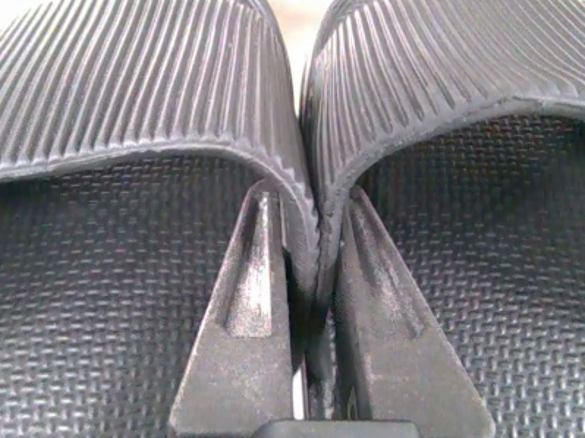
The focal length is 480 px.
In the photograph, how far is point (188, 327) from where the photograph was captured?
0.11 m

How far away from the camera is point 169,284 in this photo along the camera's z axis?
4.41 inches

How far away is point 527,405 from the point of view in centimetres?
10.9

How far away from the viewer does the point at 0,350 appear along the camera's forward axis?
0.10 m

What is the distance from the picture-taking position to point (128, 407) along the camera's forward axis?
100 mm

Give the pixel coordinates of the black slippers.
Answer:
(141,116)

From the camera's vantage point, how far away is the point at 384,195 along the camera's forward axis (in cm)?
12.7

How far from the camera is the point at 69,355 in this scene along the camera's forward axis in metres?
0.10

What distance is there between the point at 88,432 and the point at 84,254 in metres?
0.04

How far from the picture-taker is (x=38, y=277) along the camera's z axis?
0.357ft

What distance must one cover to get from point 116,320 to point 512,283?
0.311 ft

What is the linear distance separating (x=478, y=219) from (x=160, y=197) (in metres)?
0.08

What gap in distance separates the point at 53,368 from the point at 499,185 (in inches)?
4.64

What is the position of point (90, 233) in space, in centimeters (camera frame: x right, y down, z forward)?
(-5.0, 0.4, 11.5)

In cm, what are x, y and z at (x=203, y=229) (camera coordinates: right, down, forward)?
(-2.3, 0.3, 12.0)
